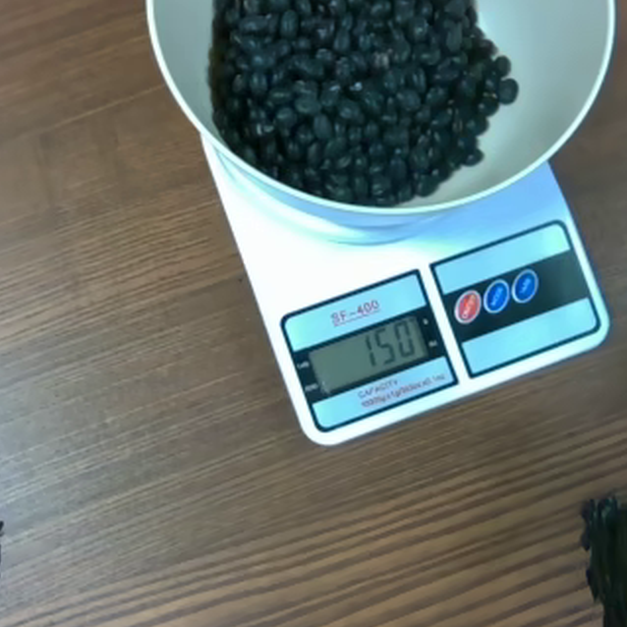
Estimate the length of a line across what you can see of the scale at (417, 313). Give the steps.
Actual size ≈ 15.0 cm
Edge pixels: (257, 298), (560, 195)
Size in pixels = √((560 − 257)² + (298 − 195)²) = 320 px
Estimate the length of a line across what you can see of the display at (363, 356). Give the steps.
Actual size ≈ 5.1 cm
Edge pixels: (317, 374), (421, 334)
Size in pixels = √((421 − 317)² + (374 − 334)²) = 111 px
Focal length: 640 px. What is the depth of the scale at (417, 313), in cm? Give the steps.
Distance from the camera = focal length × actual size ÷ size in pixels = 640 × 15.0 ÷ 320 = 30.0 cm
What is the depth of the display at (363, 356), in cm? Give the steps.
Distance from the camera = focal length × actual size ÷ size in pixels = 640 × 5.1 ÷ 111 = 29.4 cm
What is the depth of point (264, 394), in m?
0.303
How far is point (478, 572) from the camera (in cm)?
29.1
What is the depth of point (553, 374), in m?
0.308
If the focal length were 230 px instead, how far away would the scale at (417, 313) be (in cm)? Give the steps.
Distance from the camera = focal length × actual size ÷ size in pixels = 230 × 15.0 ÷ 320 = 10.8 cm
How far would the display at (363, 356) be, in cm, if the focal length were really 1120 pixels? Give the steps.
Distance from the camera = focal length × actual size ÷ size in pixels = 1120 × 5.1 ÷ 111 = 51.5 cm
